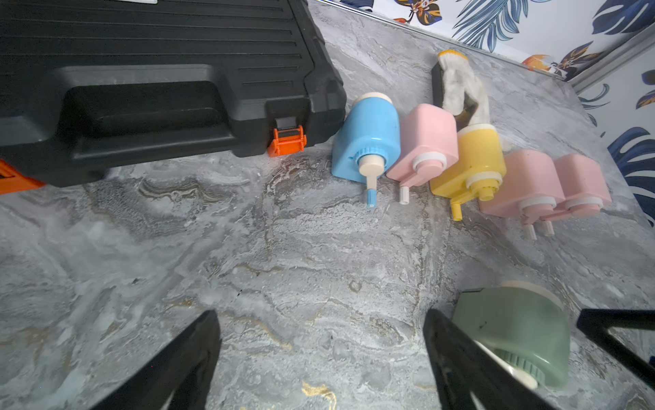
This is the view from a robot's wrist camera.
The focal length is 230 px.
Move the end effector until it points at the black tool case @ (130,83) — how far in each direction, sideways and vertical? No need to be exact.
16 centimeters to the left; 8 centimeters up
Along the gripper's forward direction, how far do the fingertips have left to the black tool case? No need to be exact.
roughly 14 centimeters
